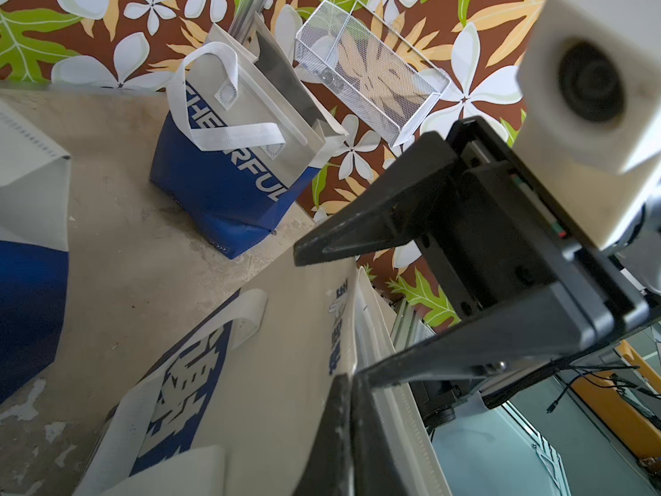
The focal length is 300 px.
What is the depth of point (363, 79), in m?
0.673
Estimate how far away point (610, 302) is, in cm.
10.7
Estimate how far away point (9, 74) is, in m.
0.462
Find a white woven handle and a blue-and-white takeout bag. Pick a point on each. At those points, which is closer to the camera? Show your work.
White woven handle: pixel (212, 139), depth ≈ 36.1 cm
Blue-and-white takeout bag: pixel (265, 165), depth ≈ 41.6 cm
Compare the depths: 36.1 < 41.6
Closer to the camera: white woven handle
